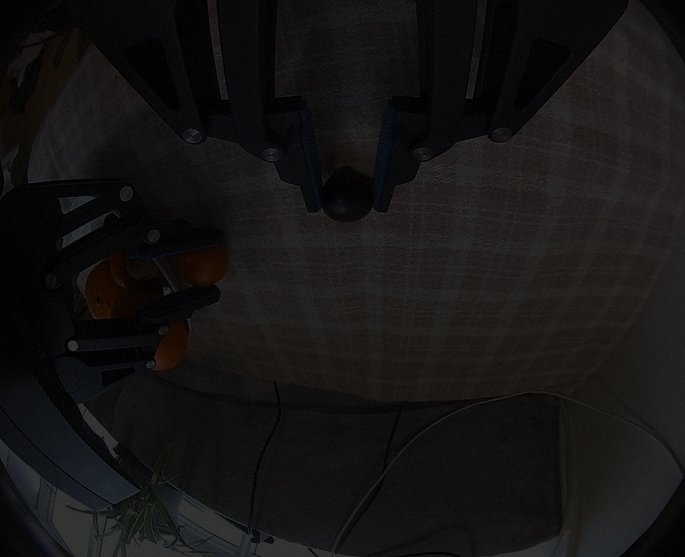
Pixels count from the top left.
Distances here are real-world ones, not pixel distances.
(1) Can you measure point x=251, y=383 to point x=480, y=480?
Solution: About 31.8 cm apart.
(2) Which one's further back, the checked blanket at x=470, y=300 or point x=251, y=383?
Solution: It would be point x=251, y=383.
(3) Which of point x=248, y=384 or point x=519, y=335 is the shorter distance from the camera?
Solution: Pretty sure it's point x=519, y=335.
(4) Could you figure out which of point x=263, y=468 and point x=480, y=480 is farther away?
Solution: Farther: point x=263, y=468
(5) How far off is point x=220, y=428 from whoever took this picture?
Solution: Its depth is about 27.4 cm.
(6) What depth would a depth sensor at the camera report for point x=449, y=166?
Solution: Approximately 10.8 cm.
